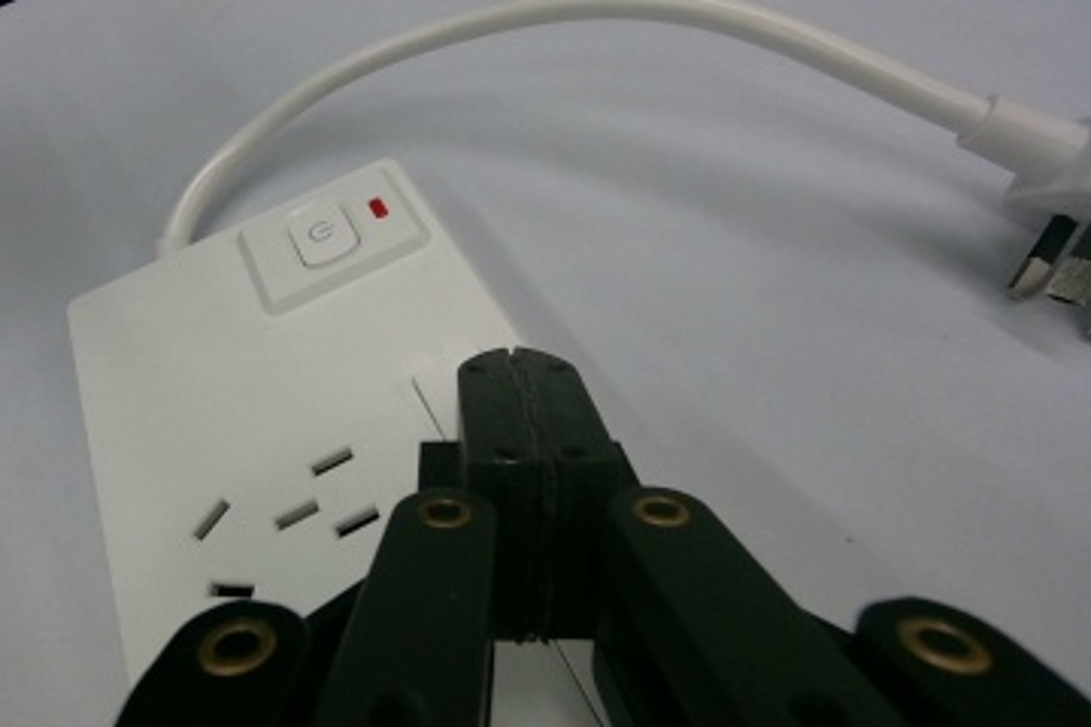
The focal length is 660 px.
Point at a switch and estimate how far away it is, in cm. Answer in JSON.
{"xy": [322, 240], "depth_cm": 14.3}
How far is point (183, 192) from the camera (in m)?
0.184
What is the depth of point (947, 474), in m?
0.123
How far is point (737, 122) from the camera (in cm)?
18.1
